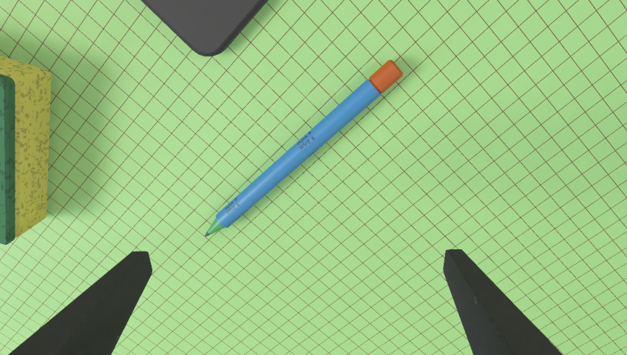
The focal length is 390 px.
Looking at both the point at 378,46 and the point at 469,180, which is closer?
the point at 378,46

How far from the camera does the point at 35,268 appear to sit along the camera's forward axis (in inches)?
9.52

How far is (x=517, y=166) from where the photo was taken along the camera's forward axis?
0.651 ft

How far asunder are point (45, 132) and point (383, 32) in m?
0.176

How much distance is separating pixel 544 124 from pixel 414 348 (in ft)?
0.504

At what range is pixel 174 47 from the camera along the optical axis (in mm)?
186

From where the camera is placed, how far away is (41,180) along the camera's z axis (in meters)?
0.210

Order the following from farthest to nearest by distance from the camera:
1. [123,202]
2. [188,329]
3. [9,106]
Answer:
[188,329] → [123,202] → [9,106]

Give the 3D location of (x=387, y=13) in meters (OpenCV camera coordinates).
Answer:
(0.033, -0.073, 0.175)

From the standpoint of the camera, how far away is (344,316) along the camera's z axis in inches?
9.52

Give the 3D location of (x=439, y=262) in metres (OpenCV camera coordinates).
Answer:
(0.072, 0.048, 0.223)

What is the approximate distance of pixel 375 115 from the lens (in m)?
0.193

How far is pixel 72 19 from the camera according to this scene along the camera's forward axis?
7.26 inches

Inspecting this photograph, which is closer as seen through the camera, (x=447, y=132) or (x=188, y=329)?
(x=447, y=132)

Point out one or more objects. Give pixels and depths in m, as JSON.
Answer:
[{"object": "pen", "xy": [308, 144], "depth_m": 0.191}]

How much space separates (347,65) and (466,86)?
5.7cm

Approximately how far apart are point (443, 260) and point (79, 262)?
0.708 feet

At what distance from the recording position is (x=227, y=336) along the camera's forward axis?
0.254m
